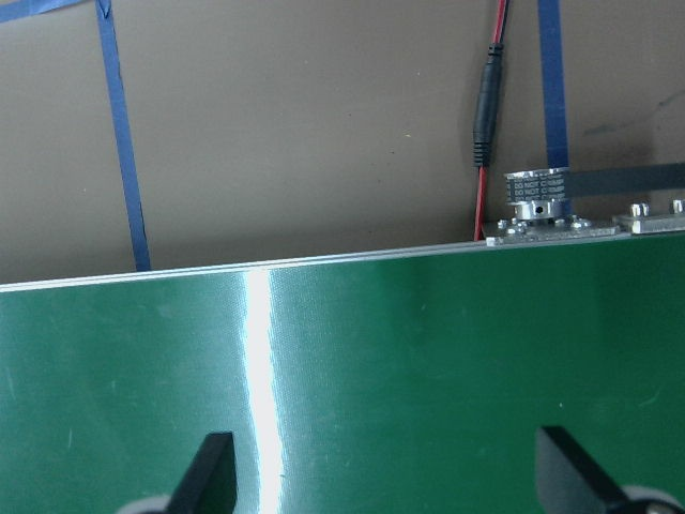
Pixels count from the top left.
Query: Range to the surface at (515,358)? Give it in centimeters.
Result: 20.2
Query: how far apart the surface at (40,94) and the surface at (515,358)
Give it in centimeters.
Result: 31.3
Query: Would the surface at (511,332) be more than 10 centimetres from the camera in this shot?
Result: Yes.
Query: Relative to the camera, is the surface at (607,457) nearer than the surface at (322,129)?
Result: Yes.
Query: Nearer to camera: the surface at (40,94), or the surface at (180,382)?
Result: surface at (180,382)
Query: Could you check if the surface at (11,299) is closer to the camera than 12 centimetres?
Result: No.
